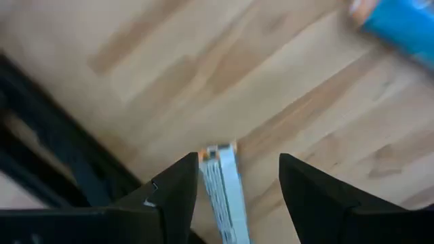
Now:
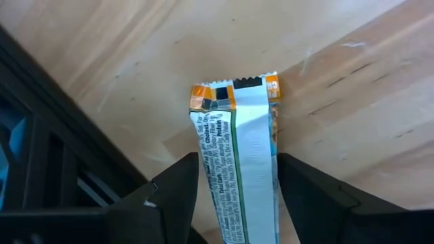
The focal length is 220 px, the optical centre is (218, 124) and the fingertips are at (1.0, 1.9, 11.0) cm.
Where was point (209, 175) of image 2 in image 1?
[210, 194]
